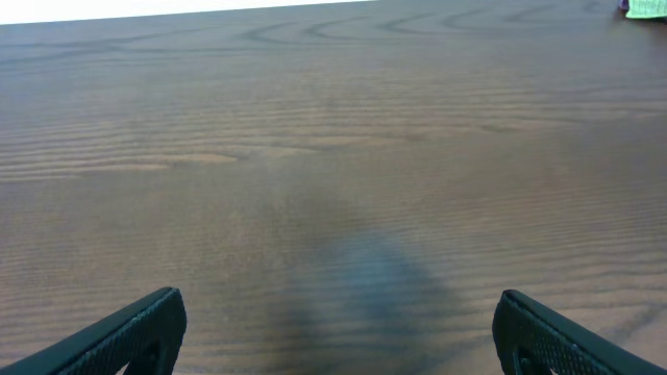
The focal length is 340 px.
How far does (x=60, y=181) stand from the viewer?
292 mm

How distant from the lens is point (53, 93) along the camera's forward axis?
1.252 feet

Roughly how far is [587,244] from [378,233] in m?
0.155

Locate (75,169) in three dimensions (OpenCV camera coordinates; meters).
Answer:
(-0.234, -0.017, 0.301)

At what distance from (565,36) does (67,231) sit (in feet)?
2.028

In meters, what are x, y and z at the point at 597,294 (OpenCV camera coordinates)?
(0.175, 0.071, 0.224)

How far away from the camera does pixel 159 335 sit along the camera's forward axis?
0.084 m

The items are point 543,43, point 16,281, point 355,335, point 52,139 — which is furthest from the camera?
point 543,43

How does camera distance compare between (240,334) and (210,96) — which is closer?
(240,334)

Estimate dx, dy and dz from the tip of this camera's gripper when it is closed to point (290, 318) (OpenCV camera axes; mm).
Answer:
(-28, 49, 119)

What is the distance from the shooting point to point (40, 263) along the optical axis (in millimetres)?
240

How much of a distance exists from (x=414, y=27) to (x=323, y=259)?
0.394 metres

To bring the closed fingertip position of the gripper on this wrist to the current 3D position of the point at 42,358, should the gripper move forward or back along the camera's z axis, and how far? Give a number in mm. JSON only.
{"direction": "back", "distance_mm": 38}

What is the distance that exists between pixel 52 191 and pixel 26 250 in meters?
0.059

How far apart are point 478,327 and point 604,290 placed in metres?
0.095

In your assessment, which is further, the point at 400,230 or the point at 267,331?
the point at 400,230

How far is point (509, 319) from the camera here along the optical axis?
87 millimetres

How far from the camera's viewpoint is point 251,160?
30.7 centimetres

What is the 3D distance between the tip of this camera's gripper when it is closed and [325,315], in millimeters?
129

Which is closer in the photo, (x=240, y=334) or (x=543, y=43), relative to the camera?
(x=240, y=334)

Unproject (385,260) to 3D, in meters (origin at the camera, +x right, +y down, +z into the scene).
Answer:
(0.035, 0.052, 0.240)

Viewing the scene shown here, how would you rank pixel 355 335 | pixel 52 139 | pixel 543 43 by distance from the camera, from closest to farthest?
pixel 355 335 → pixel 52 139 → pixel 543 43

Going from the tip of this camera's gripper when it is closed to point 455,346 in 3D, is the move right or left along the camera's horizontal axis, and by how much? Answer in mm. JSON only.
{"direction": "right", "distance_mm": 73}

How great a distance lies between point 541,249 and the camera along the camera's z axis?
0.246m

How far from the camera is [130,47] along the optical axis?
0.451m

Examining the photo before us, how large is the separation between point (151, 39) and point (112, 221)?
320 millimetres

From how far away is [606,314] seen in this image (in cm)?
21.5
